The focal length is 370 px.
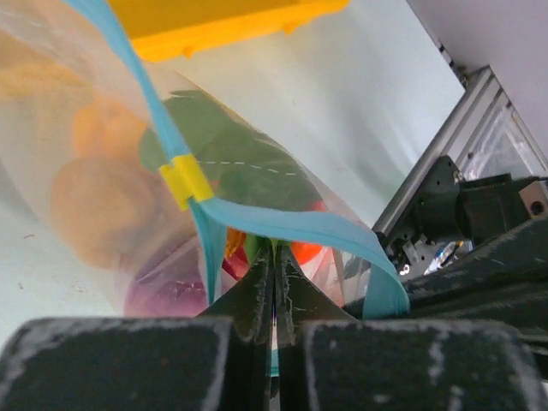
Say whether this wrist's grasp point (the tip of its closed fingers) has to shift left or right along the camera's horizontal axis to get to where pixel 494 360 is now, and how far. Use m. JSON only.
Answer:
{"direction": "right", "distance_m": 0.018}

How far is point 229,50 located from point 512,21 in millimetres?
437

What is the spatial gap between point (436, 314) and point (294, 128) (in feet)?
1.092

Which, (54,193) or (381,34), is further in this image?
(381,34)

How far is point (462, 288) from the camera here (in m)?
0.097

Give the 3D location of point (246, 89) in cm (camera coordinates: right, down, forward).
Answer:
(-2.9, -12.2, 38.8)

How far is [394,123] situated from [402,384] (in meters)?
0.494

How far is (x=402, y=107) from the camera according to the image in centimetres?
49.6

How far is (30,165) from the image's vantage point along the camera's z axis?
0.926 feet

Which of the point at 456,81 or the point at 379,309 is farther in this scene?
the point at 456,81

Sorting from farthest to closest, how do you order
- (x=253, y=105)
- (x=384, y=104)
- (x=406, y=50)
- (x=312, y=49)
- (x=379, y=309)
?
(x=406, y=50) → (x=384, y=104) → (x=312, y=49) → (x=253, y=105) → (x=379, y=309)

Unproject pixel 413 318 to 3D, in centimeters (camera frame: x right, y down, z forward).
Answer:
(3.9, 3.1, 10.1)

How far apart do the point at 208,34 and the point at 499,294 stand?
0.294 metres

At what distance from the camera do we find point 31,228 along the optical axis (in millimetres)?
285

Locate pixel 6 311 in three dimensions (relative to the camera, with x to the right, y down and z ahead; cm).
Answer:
(-19.6, 7.8, 27.1)

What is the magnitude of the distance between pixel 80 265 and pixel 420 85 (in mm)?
480

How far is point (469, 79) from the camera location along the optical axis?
607 millimetres

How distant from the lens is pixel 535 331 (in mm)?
86

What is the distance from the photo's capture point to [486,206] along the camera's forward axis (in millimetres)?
370

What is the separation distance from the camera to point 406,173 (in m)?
0.484

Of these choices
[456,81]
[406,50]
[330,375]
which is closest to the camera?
[330,375]

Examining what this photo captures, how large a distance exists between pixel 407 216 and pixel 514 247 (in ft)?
1.256

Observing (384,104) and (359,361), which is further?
(384,104)

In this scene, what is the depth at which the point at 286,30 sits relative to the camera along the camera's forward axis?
410mm

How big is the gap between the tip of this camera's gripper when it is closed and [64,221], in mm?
216

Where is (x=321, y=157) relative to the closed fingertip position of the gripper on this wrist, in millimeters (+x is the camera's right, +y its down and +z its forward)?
(54, -75, 273)

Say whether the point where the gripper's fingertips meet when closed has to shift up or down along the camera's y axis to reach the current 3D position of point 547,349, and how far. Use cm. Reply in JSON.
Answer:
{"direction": "down", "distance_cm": 2.2}
